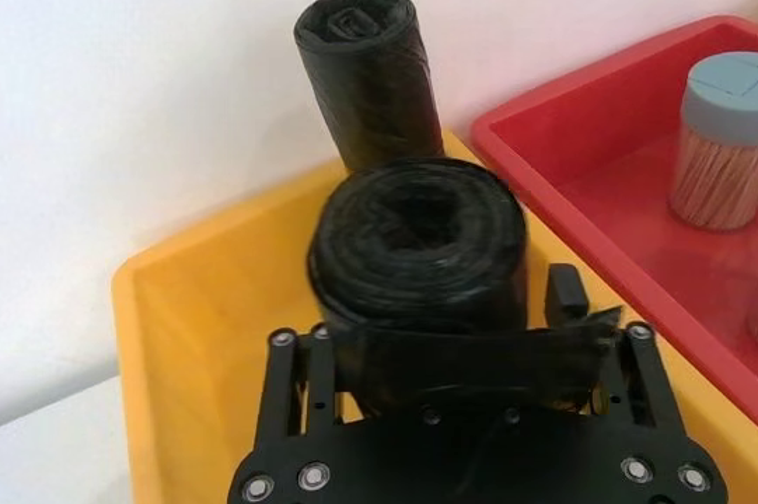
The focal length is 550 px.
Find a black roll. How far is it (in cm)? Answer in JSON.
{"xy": [359, 39], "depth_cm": 18.0}
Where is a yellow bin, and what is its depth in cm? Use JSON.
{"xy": [199, 298], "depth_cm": 28.8}
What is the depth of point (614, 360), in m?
0.14
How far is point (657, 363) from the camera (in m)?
0.14
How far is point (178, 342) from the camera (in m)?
0.27
